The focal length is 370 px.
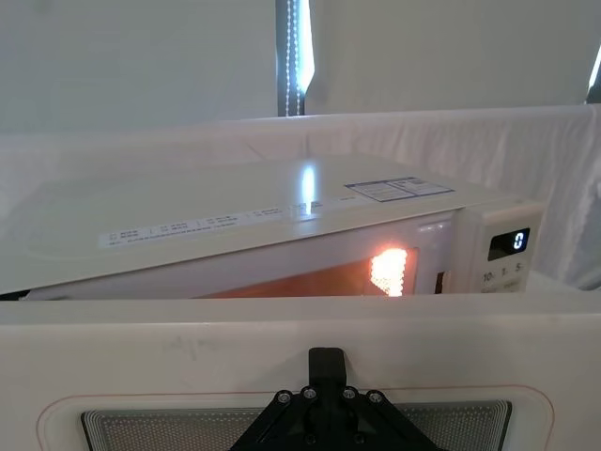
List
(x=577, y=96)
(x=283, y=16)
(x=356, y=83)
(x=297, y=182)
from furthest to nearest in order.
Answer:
(x=577, y=96), (x=356, y=83), (x=283, y=16), (x=297, y=182)

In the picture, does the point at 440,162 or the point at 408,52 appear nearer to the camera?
the point at 440,162

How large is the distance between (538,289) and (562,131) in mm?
519

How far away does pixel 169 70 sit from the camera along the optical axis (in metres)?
0.67

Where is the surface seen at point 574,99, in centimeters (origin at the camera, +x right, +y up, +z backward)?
(97.7, 45.7, -133.3)

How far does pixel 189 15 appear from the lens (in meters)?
0.66

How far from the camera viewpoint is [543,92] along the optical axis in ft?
4.08

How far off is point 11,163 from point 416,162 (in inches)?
24.72

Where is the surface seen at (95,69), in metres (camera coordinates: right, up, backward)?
(-0.345, 0.259, -0.611)

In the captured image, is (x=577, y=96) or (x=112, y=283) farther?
(x=577, y=96)

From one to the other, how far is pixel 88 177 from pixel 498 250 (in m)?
0.46

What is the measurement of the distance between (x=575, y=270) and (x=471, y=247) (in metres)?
1.23

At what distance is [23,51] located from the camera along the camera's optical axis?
55.9cm

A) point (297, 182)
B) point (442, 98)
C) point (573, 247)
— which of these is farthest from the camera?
point (573, 247)

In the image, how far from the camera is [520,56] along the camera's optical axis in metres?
1.14

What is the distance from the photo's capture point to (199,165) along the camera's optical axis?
1.680 feet

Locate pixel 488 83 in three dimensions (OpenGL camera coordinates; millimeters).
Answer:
(549, 423, -1097)

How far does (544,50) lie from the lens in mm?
1177

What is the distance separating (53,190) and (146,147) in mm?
130

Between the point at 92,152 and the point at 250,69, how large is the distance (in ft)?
1.30

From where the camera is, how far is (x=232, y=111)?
0.75m

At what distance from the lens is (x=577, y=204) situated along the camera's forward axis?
1.11 meters
